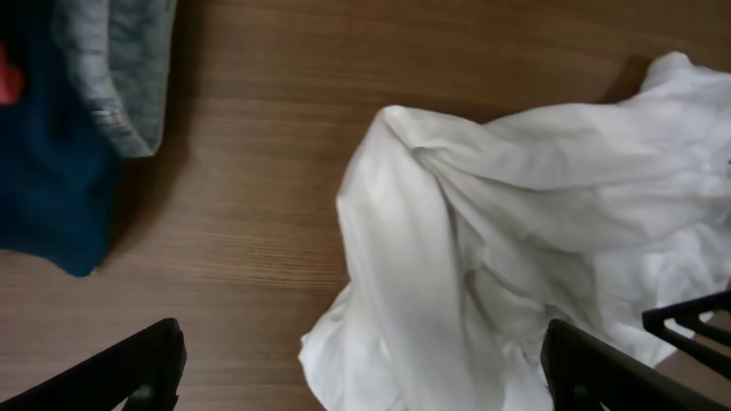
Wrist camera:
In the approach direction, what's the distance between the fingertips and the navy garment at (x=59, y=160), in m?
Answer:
Around 0.117m forward.
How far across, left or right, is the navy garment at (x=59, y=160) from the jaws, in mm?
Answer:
Something like 165mm left.
